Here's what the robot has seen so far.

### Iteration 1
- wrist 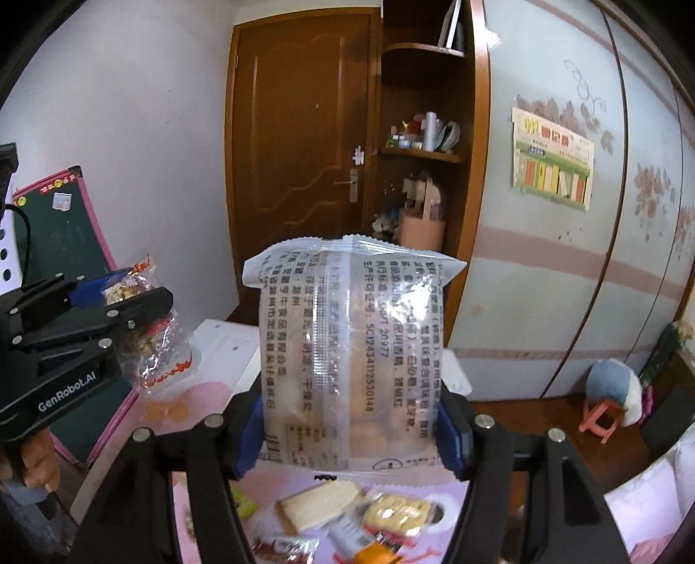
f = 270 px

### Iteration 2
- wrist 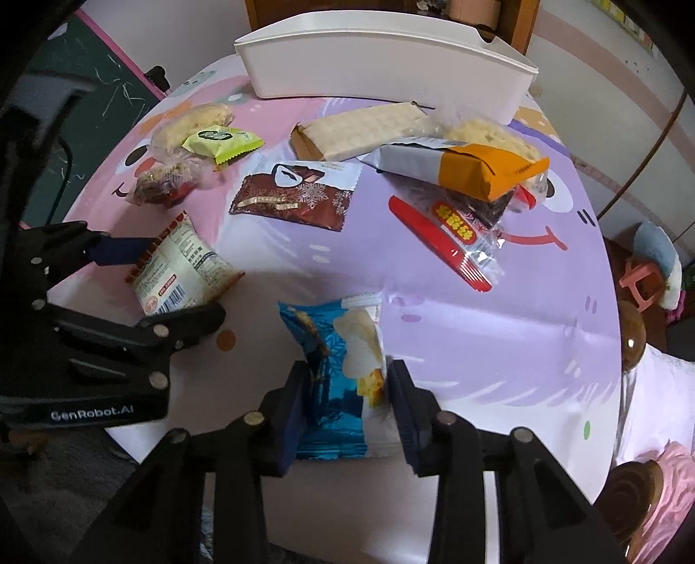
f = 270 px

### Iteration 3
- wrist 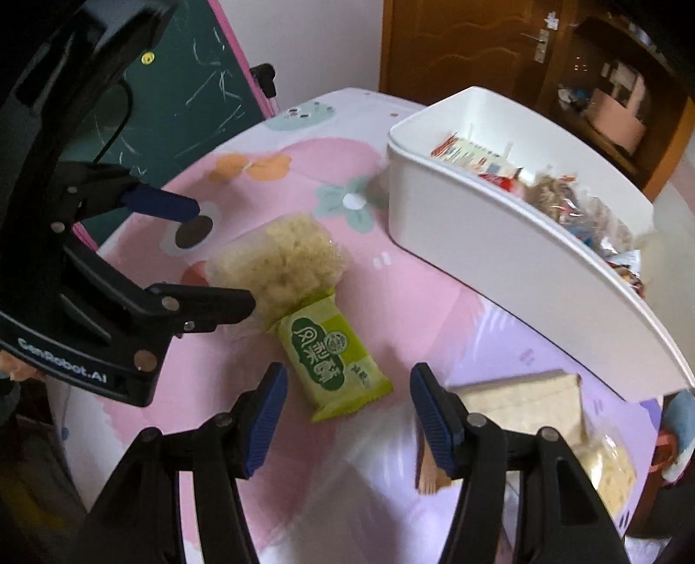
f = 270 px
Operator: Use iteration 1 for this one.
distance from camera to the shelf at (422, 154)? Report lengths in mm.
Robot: 770 millimeters
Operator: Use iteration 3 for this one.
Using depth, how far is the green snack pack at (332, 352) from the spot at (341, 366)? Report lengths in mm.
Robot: 9 millimeters
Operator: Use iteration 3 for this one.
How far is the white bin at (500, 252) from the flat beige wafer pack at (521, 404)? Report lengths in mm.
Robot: 93 millimeters
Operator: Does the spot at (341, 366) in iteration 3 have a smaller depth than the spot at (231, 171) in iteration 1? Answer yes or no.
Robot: Yes
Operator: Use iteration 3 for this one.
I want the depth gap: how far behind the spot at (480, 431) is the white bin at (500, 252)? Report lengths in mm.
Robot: 66 millimeters
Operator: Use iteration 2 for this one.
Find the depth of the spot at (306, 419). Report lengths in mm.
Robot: 95 millimeters
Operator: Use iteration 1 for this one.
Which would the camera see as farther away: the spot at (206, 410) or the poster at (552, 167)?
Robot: The poster at (552, 167)
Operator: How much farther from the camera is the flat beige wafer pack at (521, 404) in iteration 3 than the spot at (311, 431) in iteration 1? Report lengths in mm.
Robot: 41 millimeters
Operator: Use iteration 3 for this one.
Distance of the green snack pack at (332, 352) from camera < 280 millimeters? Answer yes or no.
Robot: Yes
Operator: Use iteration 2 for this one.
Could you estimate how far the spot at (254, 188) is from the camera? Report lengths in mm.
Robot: 158 millimeters
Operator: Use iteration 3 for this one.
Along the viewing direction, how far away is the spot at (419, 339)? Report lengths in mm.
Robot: 165 millimeters
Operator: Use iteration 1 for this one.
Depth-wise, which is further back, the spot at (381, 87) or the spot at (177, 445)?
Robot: The spot at (381, 87)
